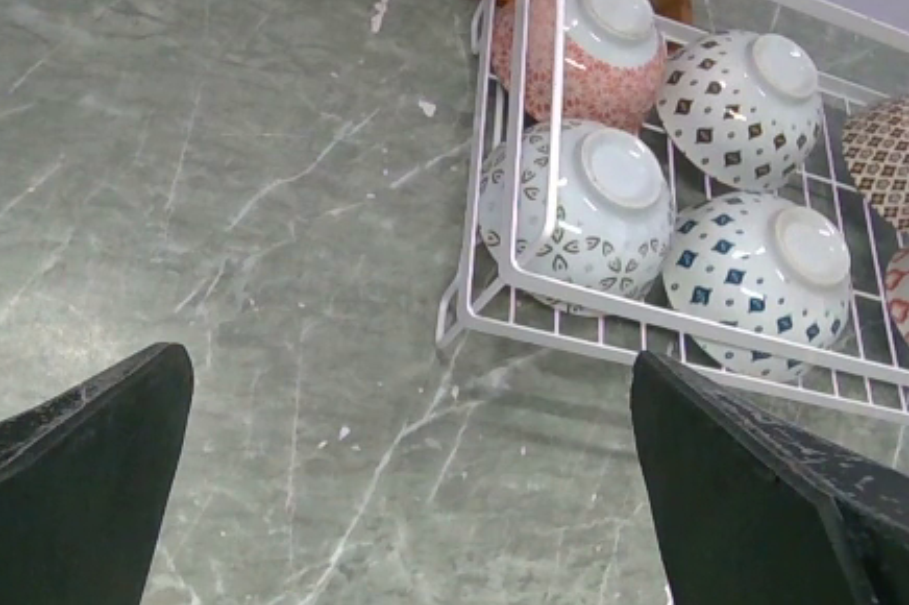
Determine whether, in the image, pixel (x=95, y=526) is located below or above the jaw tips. below
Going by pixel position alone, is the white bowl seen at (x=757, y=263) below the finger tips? no
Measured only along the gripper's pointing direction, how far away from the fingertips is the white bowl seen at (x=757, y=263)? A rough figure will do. 20 cm
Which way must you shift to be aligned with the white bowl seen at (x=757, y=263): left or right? right
